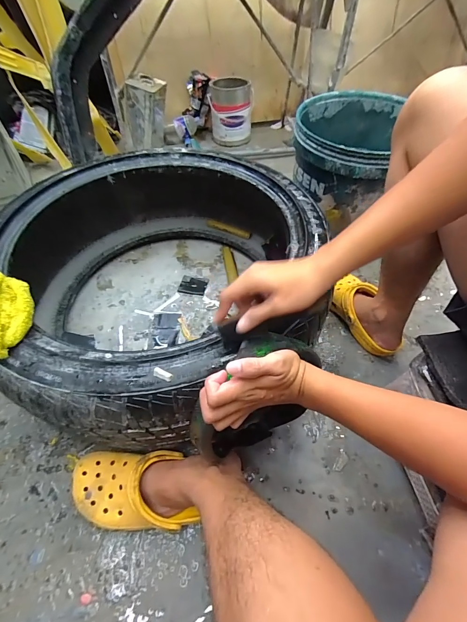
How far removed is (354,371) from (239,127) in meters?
1.087

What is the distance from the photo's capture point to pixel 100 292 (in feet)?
2.559

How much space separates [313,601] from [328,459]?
364 millimetres

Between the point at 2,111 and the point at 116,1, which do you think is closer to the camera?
the point at 116,1

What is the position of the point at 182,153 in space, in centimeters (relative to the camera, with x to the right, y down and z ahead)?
(-12.4, -38.4, 71.8)

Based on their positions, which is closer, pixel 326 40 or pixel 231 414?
pixel 231 414

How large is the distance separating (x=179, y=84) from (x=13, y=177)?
29.21 inches

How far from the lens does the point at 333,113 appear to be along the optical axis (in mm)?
762

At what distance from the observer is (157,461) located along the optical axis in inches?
18.50

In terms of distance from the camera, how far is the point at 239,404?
0.319 metres

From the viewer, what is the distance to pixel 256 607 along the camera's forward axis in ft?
0.689

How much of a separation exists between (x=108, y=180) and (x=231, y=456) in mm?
657

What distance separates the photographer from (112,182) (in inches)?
27.70

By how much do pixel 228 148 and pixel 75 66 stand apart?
0.596m

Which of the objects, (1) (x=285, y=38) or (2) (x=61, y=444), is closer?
(2) (x=61, y=444)

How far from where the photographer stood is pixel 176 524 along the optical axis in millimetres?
443

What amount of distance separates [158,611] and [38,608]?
17.5 cm

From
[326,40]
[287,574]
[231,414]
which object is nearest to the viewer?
[287,574]

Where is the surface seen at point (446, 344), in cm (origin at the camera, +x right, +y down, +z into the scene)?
(31.0, 4.9, 42.8)

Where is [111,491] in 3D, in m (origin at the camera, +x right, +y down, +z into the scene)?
(-0.194, 0.287, 0.467)

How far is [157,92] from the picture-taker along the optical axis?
1063 mm

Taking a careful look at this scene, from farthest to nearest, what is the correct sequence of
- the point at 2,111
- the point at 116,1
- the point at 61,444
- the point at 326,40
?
1. the point at 2,111
2. the point at 326,40
3. the point at 116,1
4. the point at 61,444

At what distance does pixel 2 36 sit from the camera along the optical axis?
1047mm
